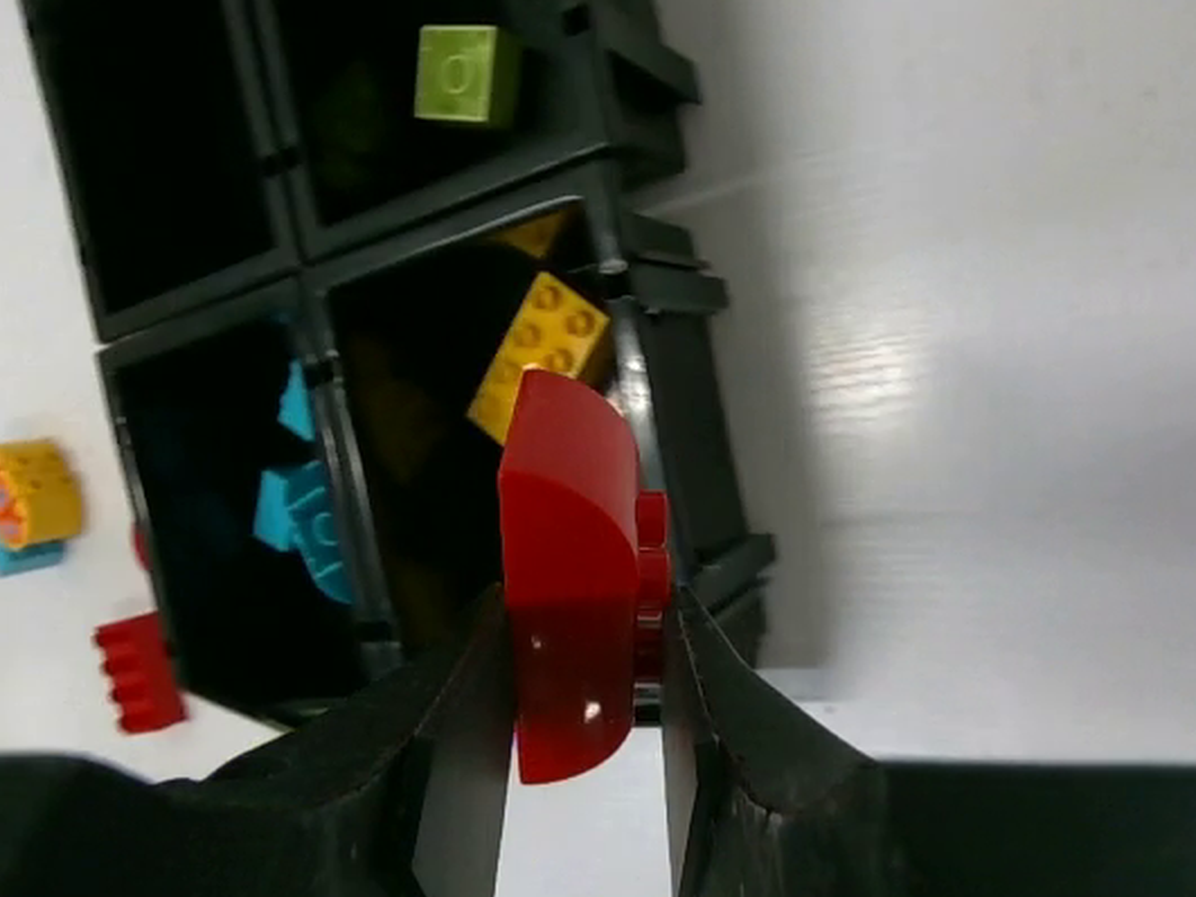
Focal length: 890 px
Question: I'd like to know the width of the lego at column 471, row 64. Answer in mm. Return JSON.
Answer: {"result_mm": 37}

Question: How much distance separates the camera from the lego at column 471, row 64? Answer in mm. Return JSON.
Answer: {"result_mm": 313}

